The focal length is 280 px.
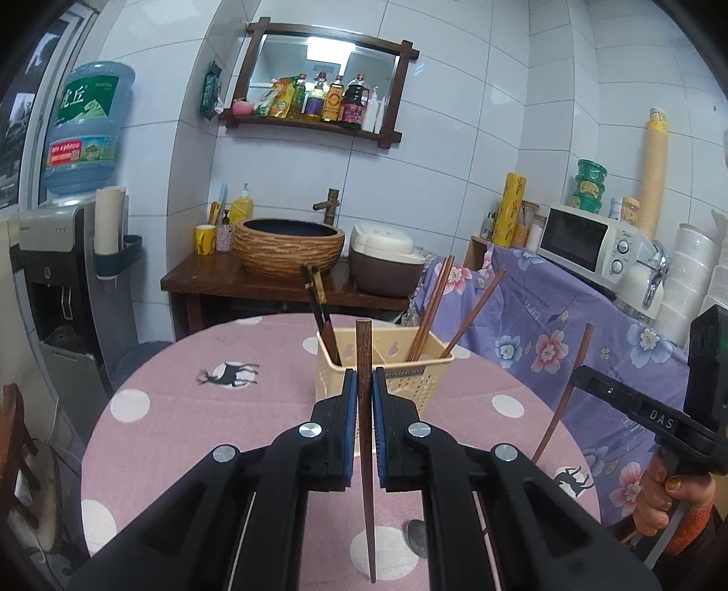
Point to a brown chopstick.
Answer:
(364,455)

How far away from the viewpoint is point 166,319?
2.594 feet

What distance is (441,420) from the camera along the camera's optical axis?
40.8 cm

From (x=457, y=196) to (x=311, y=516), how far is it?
4.532ft

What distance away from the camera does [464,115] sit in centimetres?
107.7

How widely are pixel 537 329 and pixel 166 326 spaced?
132.8 centimetres

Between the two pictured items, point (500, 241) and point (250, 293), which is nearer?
point (250, 293)

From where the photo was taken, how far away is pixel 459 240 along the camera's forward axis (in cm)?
136.2

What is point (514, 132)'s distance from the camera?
1147 mm

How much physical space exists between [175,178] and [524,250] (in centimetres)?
133.9

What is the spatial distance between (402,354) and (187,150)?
3.018 ft

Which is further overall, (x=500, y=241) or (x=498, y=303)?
(x=500, y=241)

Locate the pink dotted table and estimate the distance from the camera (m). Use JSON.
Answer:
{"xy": [182, 409], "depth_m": 0.313}

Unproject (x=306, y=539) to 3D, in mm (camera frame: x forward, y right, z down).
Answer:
(204, -59, 237)

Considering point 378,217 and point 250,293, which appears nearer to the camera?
point 250,293

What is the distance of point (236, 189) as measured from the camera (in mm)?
1026

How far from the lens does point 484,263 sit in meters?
1.164

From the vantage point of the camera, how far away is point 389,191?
118.3 cm

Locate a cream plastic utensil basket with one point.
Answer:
(391, 378)

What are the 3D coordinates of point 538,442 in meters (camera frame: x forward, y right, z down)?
(0.370, 0.298, 0.236)
